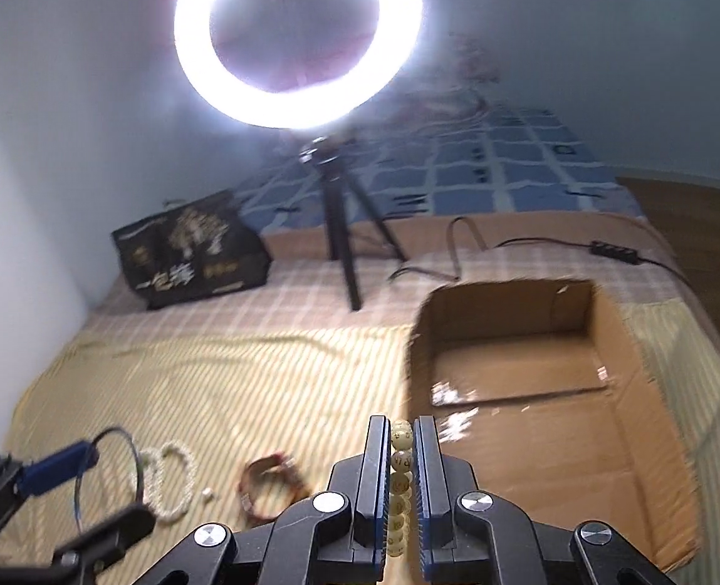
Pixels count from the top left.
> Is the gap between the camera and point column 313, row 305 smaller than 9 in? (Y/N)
N
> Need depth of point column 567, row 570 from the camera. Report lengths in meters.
About 0.053 m
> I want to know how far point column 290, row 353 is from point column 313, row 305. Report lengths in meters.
About 0.087 m
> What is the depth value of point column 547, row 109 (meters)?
About 1.261 m
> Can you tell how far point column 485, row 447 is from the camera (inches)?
About 10.4 in
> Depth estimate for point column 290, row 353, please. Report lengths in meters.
About 0.407 m
